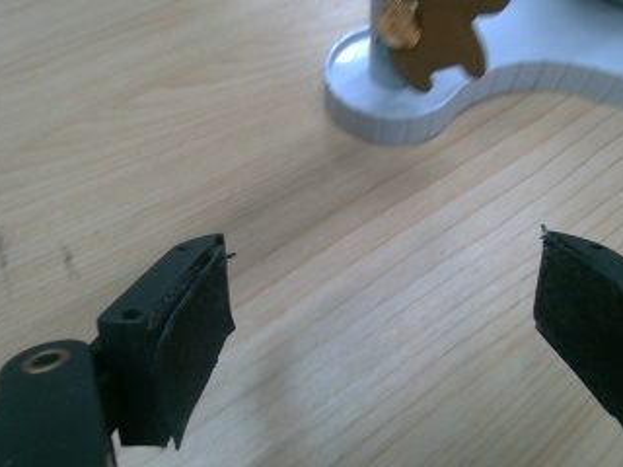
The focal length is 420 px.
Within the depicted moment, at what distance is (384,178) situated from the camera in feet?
0.539

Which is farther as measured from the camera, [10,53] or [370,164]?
[10,53]

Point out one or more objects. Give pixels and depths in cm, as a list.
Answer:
- white stand (530, 74): 17.7 cm
- brown charm (437, 37): 13.9 cm

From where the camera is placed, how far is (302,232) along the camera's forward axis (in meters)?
0.155

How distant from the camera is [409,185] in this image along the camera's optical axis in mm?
162

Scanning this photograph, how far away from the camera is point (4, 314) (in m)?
0.149

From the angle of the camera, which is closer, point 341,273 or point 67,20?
point 341,273

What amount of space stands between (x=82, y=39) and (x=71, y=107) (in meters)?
0.048

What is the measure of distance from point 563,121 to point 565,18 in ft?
0.174

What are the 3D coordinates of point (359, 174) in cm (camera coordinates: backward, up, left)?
(-16.6, 2.3, -1.9)

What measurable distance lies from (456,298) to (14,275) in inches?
6.08

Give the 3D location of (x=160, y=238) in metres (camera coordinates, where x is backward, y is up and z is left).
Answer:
(-0.158, -0.002, 0.055)

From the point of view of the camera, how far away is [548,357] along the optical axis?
0.418 feet

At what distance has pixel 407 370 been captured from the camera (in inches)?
5.09

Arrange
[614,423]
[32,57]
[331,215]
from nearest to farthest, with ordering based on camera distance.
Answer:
[614,423]
[331,215]
[32,57]

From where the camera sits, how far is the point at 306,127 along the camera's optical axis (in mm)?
179

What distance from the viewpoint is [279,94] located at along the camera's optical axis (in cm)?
19.0
